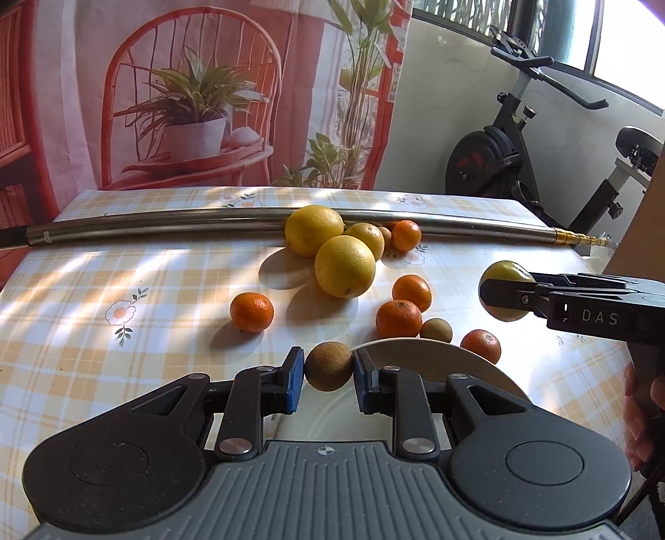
### Which sits further from the lens, the small brown round fruit seen at (328, 364) or the yellow-checked floral cloth?
The yellow-checked floral cloth.

### Do you know how wide the small orange seen at (252, 312) is? Use millimetres. Roughly is fine.
34 millimeters.

### Camera-wise, the small orange seen at (252, 312) or the cream round plate, which is closer?
The cream round plate.

